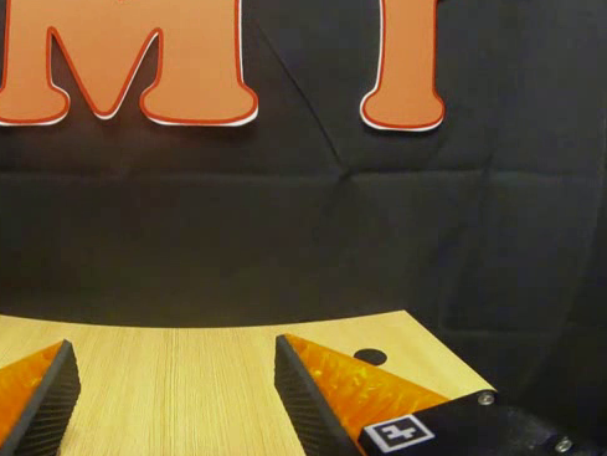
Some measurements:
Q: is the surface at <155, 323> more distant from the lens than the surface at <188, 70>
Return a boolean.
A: True
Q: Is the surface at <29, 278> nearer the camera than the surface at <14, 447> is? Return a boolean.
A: False
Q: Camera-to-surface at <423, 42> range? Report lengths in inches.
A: 23.0
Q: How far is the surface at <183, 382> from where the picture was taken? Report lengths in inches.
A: 21.1
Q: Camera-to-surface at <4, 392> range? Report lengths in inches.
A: 3.4
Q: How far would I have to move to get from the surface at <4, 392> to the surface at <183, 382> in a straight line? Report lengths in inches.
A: 19.6
